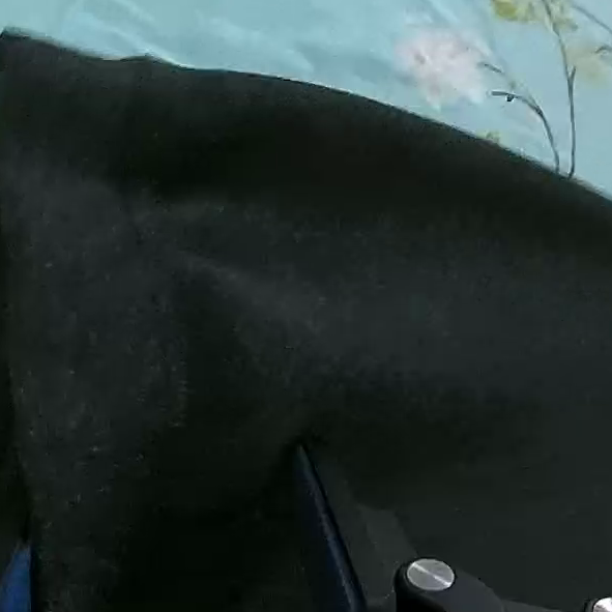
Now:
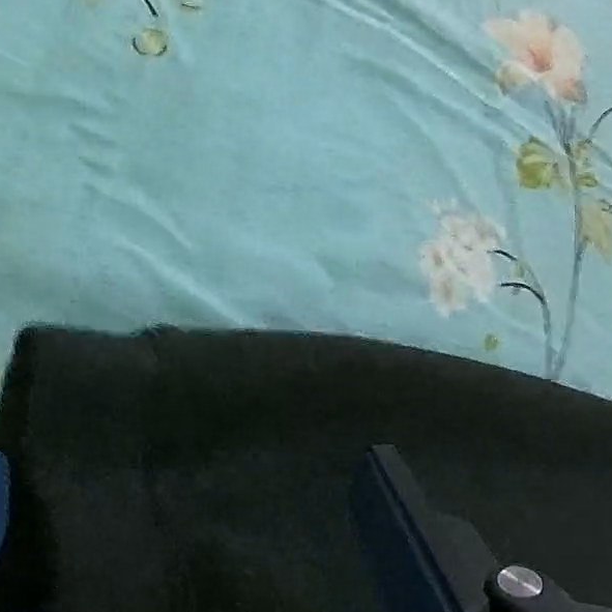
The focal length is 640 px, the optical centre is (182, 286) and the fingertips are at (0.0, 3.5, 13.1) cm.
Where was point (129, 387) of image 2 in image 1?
[106, 104]
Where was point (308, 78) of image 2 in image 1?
out of view
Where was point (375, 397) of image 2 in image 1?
[374, 157]
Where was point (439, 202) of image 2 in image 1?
[413, 15]
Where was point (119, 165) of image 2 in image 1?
out of view
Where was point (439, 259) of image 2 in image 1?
[422, 58]
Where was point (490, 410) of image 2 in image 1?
[505, 192]
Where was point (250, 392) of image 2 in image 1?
[236, 131]
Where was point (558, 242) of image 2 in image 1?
[546, 68]
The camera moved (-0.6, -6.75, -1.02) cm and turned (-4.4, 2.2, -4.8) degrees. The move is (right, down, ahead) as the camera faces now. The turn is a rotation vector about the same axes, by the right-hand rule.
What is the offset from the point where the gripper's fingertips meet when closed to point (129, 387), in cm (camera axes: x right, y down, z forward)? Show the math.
Same point in image 1: (106, 104)
Lens distortion: small
Corrected for the turn = (106, 104) rotated by (4.4, -2.2, 4.8) degrees = (97, 42)
Parallax in y = 42 - 387 = -345 px
Pixels from centre = 42 - 286 = -244 px
Depth = (focal length · move down - pixels from centre · move ahead) / parallax = (640 · (-6.75) - (-244) · (-1.02)) / (-345) = (-4320 - 248.88) / (-345) = -4568.88 / (-345) = 13.2 cm
Right of the camera = (x - centre x) · depth / focal length = (129 - 182) · 13.2 / 640 = -1.1 cm
Down from the camera = (y - centre y) · depth / focal length = (387 - 286) · 13.2 / 640 = 2.1 cm
Offset = (right, down, depth) - fingertips = (-1.1, 2.1, 13.2) - (0.0, 3.5, 13.1) = (-1.1, -1.4, 0.1) cm
Would the fingertips close on that exact spot? maybe
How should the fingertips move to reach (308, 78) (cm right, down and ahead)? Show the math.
Same point in image 1: out of view, so can't triangulate
Depth by eye ≈ 17.9 cm
Right of the camera ≈ 3.7 cm
Down from the camera ≈ -6.1 cm
Offset = (right, down, depth) - fingertips = (3.7, -6.1, 17.9) - (0.0, 3.5, 13.1) = (3.7, -9.6, 4.8) cm
Would the fingertips close on that exact spot? no
